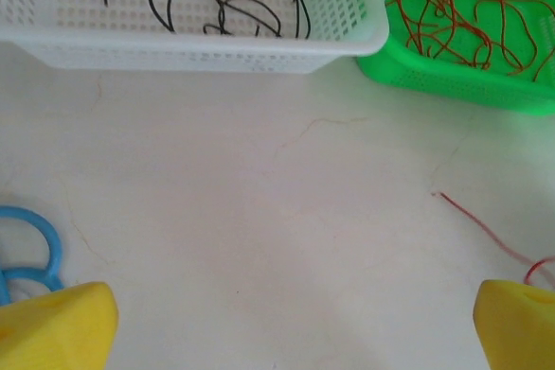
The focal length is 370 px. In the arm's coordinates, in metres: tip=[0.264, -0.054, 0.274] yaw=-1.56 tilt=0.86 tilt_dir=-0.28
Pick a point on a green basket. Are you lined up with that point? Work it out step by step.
Green basket: pixel (458, 87)
Spot straight below the gripper: (202, 303)
Gap right in the picture ≈ 0.269 m
Gap up in the picture ≈ 0.232 m
Picture right, in the arm's axes = (cos(yaw), sin(yaw)) = (cos(-1.56), sin(-1.56)) = (0.011, -1.000)
Picture up, in the arm's axes = (-sin(yaw), cos(yaw)) = (1.000, 0.011)
Move = gap right × picture right + gap up × picture up = 0.269 × (0.011, -1.000) + 0.232 × (1.000, 0.011) = (0.235, -0.266) m
New position = tip + move = (0.264, -0.054) + (0.235, -0.266) = (0.499, -0.320) m
Distance to move = √(0.235² + (-0.266)²) = 0.355 m
Lined up (within 0.02 m)? 0.355 ≥ 0.02, so no
